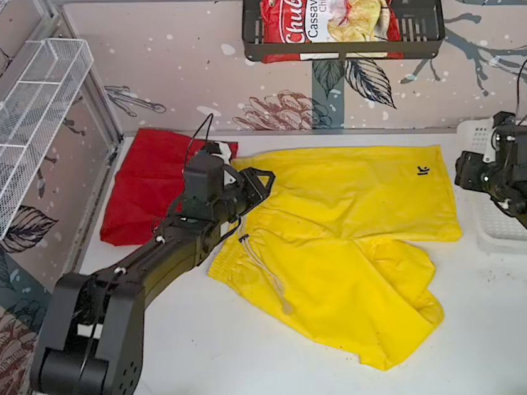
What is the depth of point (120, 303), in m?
0.47
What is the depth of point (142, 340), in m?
0.50
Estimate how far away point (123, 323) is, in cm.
46.9
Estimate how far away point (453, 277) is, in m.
0.97
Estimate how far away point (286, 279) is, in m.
0.94
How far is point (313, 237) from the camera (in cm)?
100.4
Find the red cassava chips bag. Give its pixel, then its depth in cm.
(299, 7), 91.0 cm
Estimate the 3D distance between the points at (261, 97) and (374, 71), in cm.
30.5
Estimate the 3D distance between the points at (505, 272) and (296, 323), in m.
0.46
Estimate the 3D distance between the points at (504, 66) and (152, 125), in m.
0.94
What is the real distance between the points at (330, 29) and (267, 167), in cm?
38.2
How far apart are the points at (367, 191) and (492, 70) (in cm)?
45.3
